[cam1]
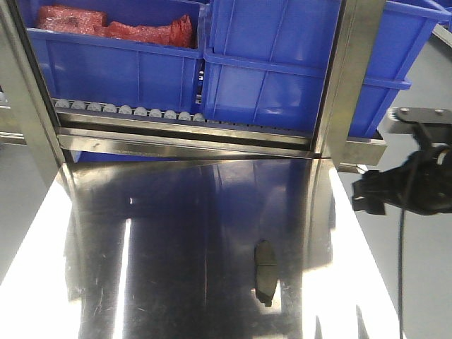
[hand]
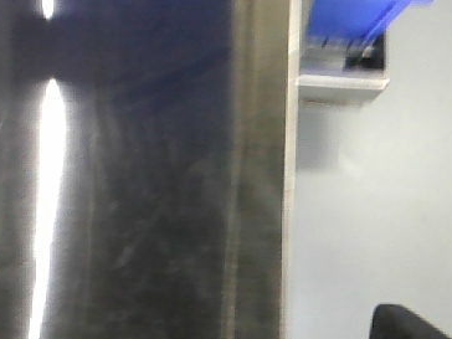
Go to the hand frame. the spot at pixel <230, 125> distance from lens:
0.296 meters.
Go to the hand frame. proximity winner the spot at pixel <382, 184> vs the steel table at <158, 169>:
The steel table at <158, 169>.
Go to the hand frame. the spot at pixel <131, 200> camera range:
0.289 meters.
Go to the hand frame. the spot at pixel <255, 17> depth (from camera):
0.308 meters.
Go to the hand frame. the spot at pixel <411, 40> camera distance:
1.117 meters.
